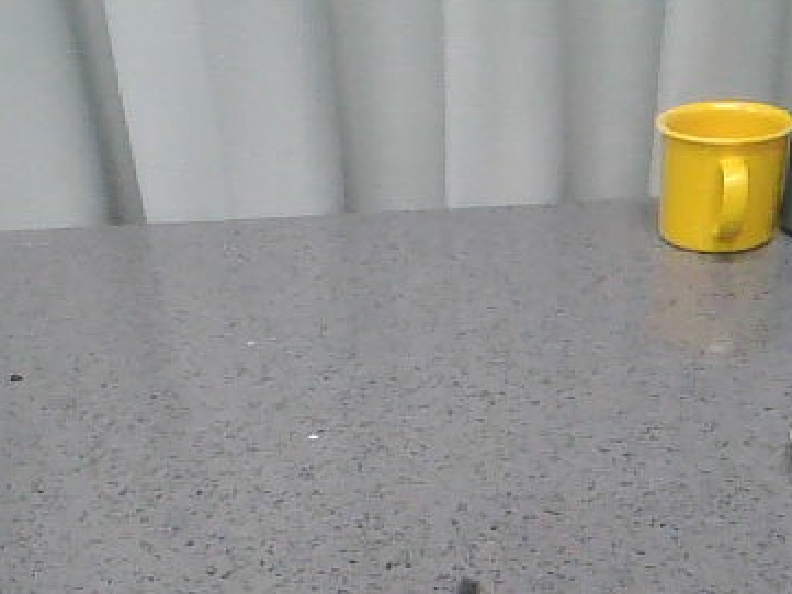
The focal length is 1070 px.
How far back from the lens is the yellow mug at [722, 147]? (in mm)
About 585 mm.

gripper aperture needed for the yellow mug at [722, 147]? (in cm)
About 6.8 cm.

